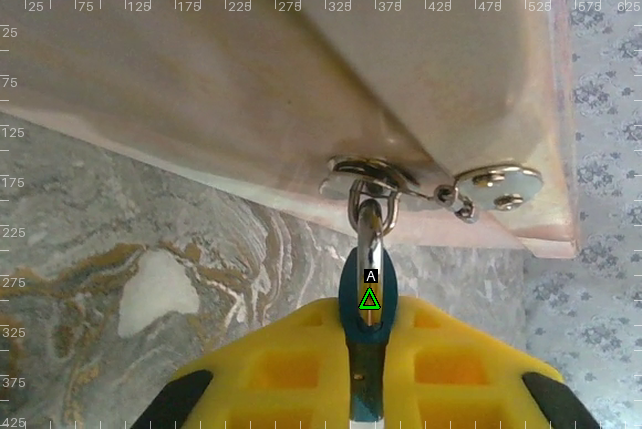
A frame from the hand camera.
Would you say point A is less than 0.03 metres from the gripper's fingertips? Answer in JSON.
{"answer": true}
